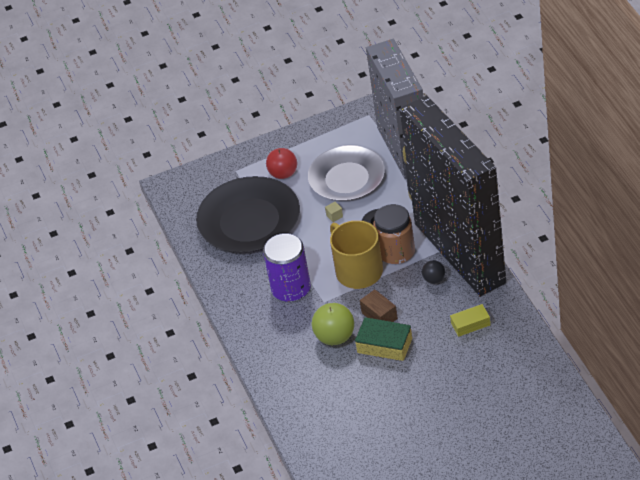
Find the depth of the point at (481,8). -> 5.88 meters
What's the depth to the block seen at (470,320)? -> 3.84 meters
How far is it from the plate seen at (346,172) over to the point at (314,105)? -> 1.55 meters
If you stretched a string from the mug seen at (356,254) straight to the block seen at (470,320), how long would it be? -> 0.24 meters
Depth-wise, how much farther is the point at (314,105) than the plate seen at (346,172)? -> 1.54 meters
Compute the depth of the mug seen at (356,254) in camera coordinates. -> 3.89 meters
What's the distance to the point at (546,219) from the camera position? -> 5.31 meters
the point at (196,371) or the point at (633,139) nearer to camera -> The point at (633,139)
